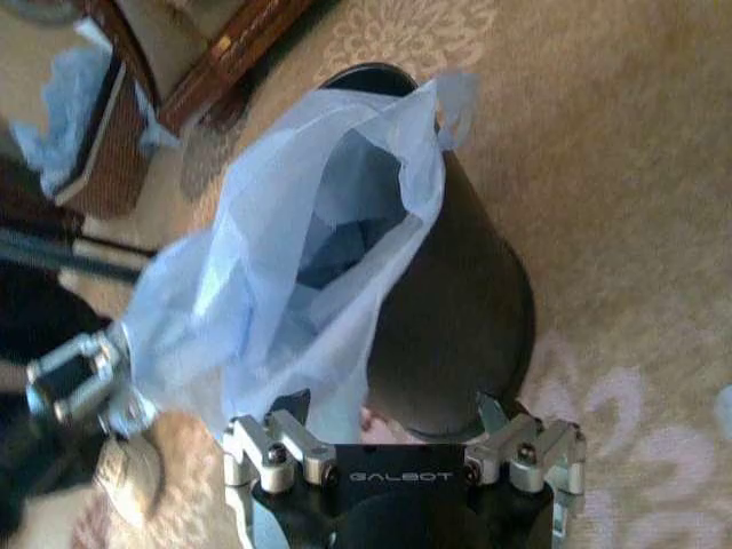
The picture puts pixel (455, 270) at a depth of 30.1 centimeters.
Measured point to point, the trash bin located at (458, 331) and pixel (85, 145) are 148.3 centimeters apart.
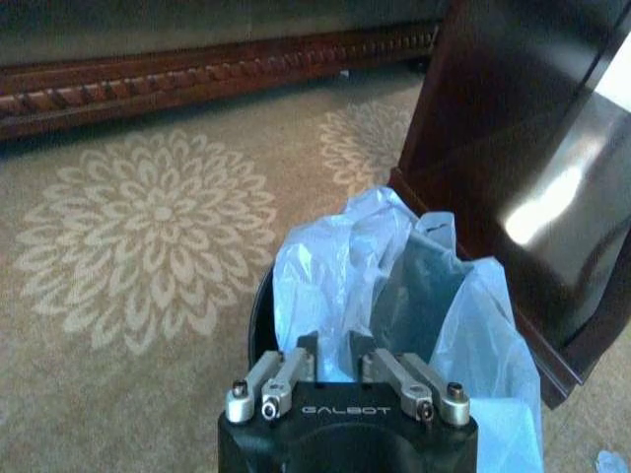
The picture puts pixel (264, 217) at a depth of 66.8 centimeters.
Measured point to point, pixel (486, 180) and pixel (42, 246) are 76.5 centimeters apart.
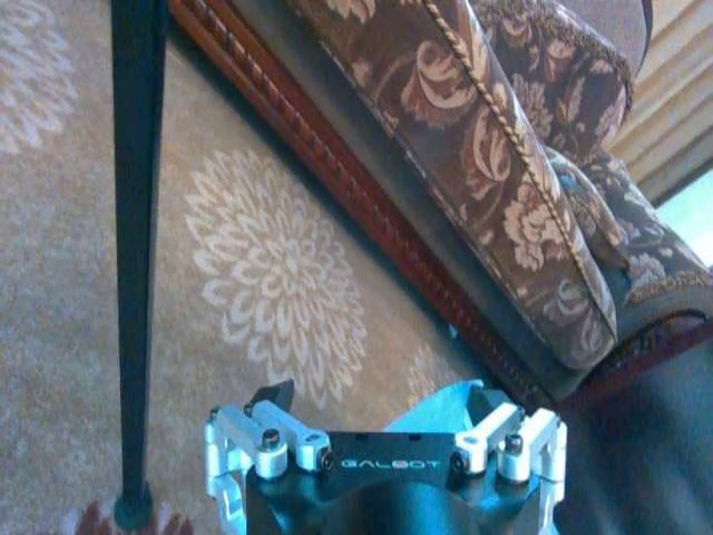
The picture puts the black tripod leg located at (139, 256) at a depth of 19.4 centimeters.
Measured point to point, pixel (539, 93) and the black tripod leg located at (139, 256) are 146.3 centimeters apart.
